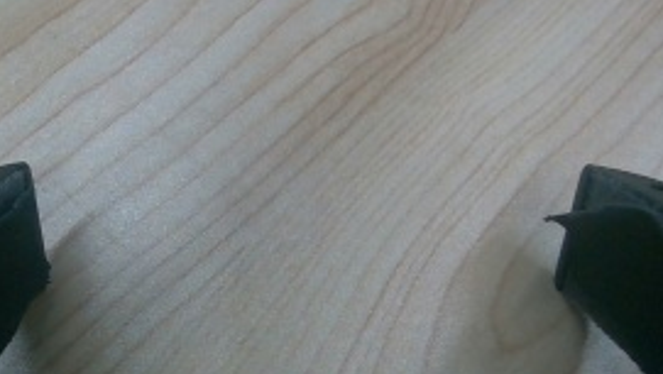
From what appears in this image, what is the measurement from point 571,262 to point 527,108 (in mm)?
38

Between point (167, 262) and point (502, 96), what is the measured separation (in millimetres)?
76

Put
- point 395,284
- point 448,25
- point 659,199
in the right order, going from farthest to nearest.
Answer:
point 448,25
point 395,284
point 659,199

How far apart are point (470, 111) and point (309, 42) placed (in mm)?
37

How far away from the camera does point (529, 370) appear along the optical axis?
0.09 m

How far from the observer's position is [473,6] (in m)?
0.12

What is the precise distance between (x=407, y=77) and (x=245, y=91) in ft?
0.11

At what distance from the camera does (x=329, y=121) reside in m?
0.11

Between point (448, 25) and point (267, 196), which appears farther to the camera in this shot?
point (448, 25)

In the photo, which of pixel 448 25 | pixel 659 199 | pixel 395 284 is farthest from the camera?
pixel 448 25

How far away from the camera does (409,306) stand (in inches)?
3.77

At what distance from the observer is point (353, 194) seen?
10.3 centimetres

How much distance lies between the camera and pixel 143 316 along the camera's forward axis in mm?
88

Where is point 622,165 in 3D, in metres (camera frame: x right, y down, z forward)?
(0.057, -0.004, 0.113)

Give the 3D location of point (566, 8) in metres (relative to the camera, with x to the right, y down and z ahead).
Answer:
(0.053, -0.041, 0.128)

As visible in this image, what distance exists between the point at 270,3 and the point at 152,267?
65 millimetres

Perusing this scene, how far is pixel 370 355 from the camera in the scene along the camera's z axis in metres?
0.09

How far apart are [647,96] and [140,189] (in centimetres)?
10.6

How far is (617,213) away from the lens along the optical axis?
7.9cm

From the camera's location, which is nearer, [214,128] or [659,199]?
[659,199]

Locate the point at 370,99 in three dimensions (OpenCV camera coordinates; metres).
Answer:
(0.008, -0.018, 0.112)

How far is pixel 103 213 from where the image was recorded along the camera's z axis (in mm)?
95
